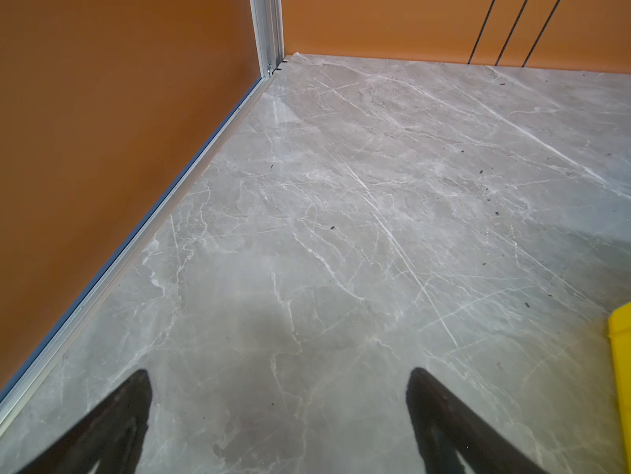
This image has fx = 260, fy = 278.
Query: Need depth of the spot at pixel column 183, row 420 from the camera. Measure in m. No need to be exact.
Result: 0.16
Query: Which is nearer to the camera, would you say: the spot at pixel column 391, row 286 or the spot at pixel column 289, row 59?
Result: spot at pixel column 391, row 286
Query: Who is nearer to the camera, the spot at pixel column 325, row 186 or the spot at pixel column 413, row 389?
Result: spot at pixel column 413, row 389
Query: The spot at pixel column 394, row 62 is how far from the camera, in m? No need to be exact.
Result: 0.44
